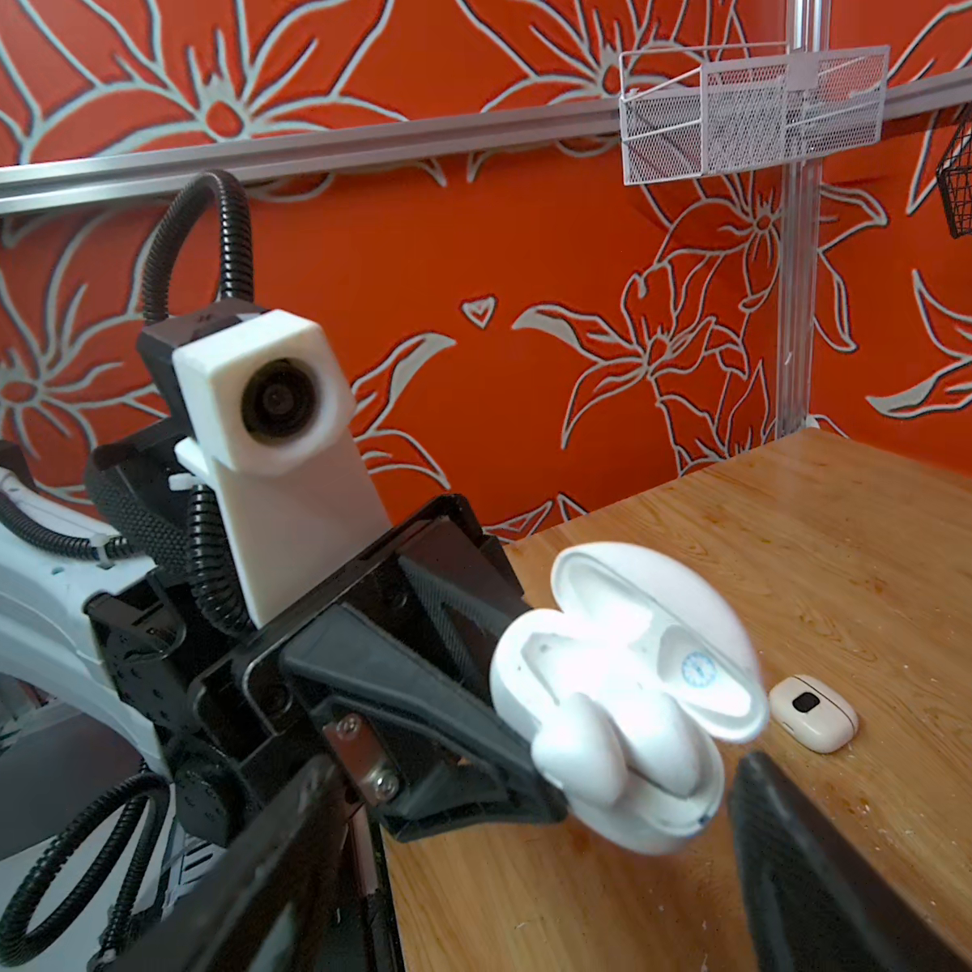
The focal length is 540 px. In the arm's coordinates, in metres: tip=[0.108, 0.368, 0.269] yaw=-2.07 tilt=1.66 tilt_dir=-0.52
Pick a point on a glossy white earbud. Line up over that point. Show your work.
Glossy white earbud: pixel (575, 751)
Going straight down, the gripper lands at: (532, 780)
Offset right in the picture ~ 0.008 m
Offset up in the picture ~ 0.000 m
Picture right, in the arm's axes = (cos(yaw), sin(yaw)) = (cos(-2.07), sin(-2.07)) = (-0.479, -0.878)
Picture up, in the arm's axes = (-sin(yaw), cos(yaw)) = (0.878, -0.479)
Move = offset right * picture right + offset up * picture up = 0.008 * (-0.479, -0.878) + 0.000 * (0.878, -0.479) = (-0.004, -0.007) m
New position = tip + move = (0.108, 0.368) + (-0.004, -0.007) = (0.104, 0.361) m
Length of the move = sqrt((-0.004)**2 + (-0.007)**2) = 0.008 m
Already lined up (within 0.02 m)? 0.008 < 0.02, so yes
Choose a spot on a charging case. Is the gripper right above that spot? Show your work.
Charging case: pixel (645, 625)
Going straight down, the gripper lands at: (532, 780)
Offset right in the picture ~ 0.025 m
Offset up in the picture ~ 0.021 m
Picture right, in the arm's axes = (cos(yaw), sin(yaw)) = (cos(-2.07), sin(-2.07)) = (-0.479, -0.878)
Picture up, in the arm's axes = (-sin(yaw), cos(yaw)) = (0.878, -0.479)
Move = offset right * picture right + offset up * picture up = 0.025 * (-0.479, -0.878) + 0.021 * (0.878, -0.479) = (0.006, -0.032) m
New position = tip + move = (0.108, 0.368) + (0.006, -0.032) = (0.114, 0.336) m
Length of the move = sqrt(0.006**2 + (-0.032)**2) = 0.033 m
Lined up (within 0.02 m)? 0.033 >= 0.02, so no
